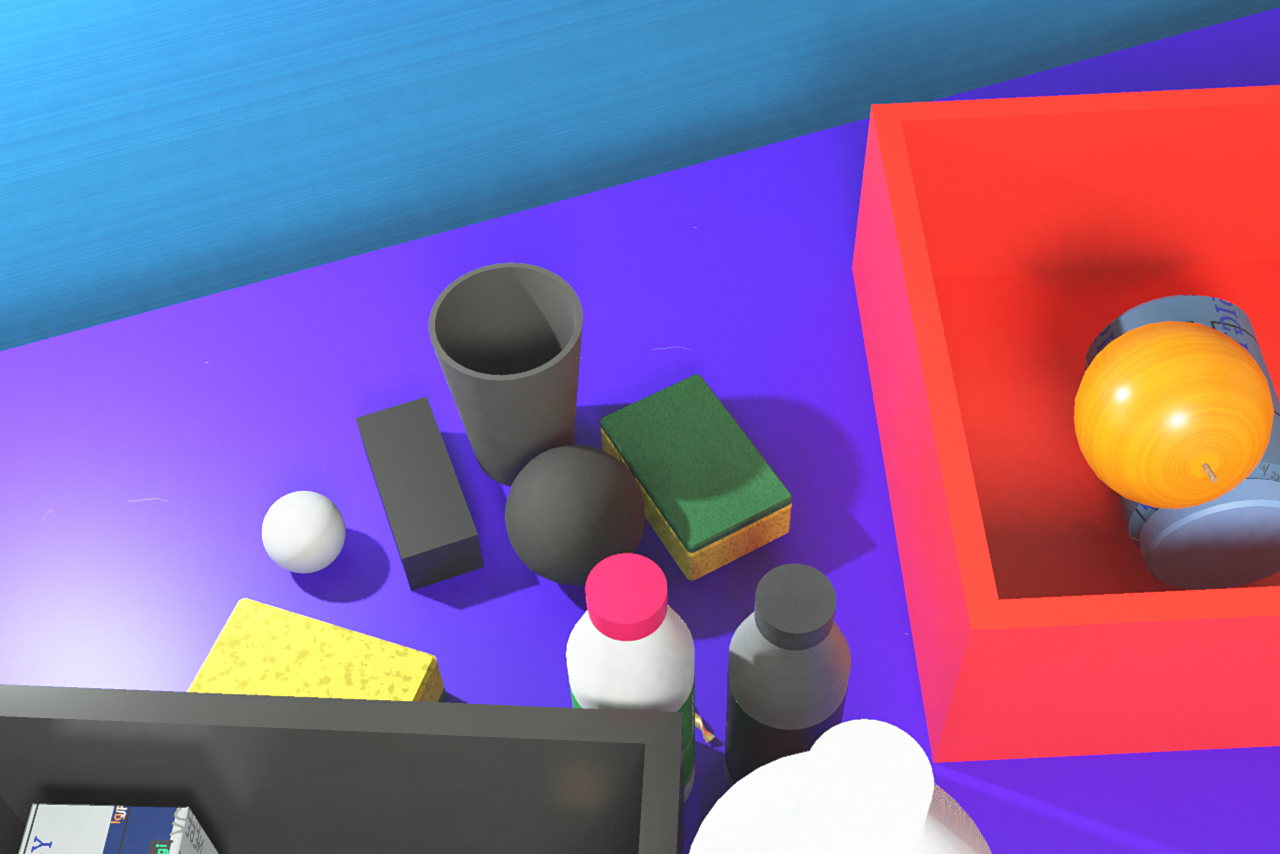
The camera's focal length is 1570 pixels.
Question: What's the 3D distance the surface at (201,847) to the block at pixel (420,493)? Report lengths in cm. Format: JSON
Answer: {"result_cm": 19.9}

Question: what is distance of the ball at pixel (573,512) to the camera
Report lengths in cm. Format: JSON
Answer: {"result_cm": 71.3}

Question: Give me the range from the camera to the block at pixel (420,493). Report lengths in cm. Format: JSON
Answer: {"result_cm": 76.1}

